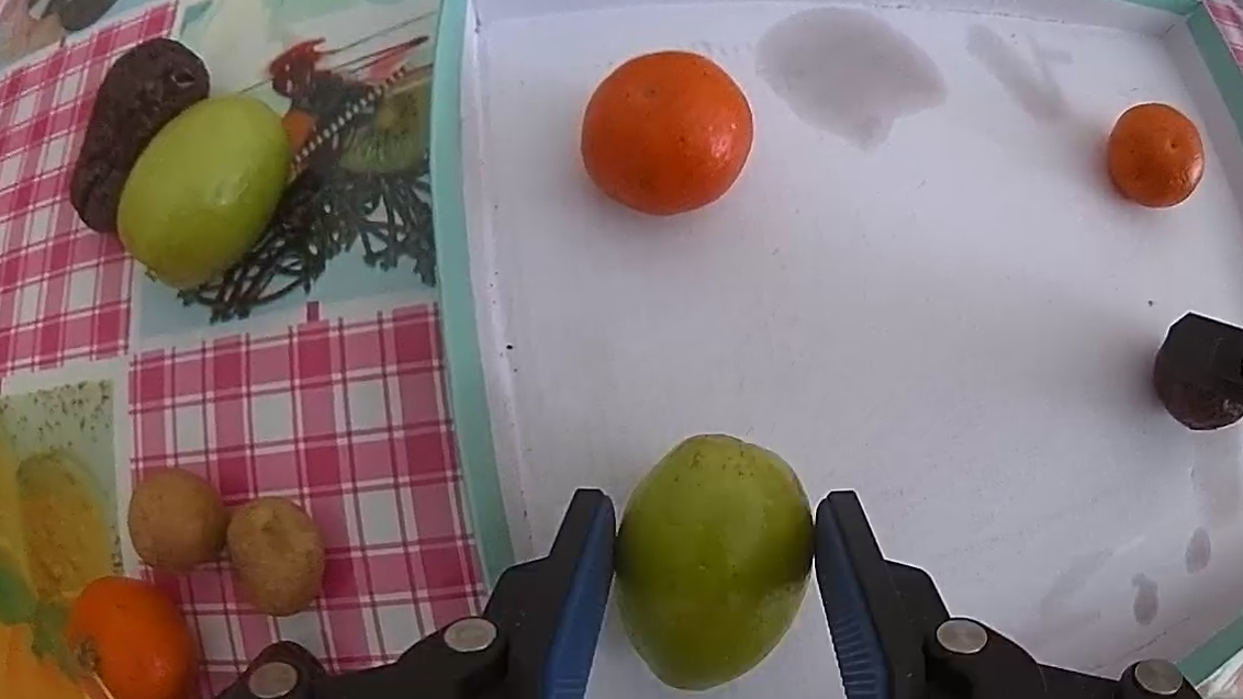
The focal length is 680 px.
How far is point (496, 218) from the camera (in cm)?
15.7
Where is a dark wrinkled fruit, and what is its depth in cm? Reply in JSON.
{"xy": [155, 80], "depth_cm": 12.3}
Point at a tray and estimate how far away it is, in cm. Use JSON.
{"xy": [924, 297], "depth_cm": 17.2}
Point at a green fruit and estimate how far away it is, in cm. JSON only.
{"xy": [716, 530], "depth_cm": 10.8}
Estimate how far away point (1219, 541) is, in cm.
17.3
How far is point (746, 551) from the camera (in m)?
0.107
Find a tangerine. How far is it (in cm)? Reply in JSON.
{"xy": [668, 130], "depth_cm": 13.8}
